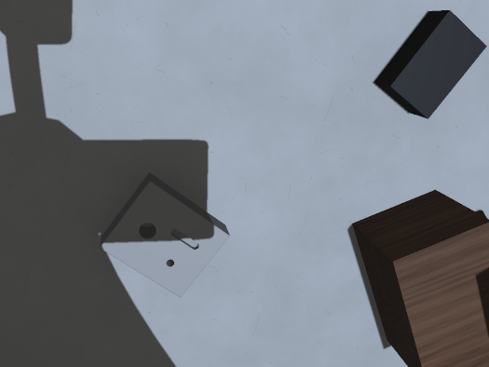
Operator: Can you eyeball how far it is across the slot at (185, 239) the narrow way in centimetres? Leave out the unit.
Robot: 0.5
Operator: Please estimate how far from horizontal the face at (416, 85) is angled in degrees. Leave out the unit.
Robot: 0
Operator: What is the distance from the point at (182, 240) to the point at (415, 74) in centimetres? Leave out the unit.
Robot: 18.6
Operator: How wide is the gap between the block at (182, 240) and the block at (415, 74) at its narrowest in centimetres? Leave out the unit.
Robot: 14.2
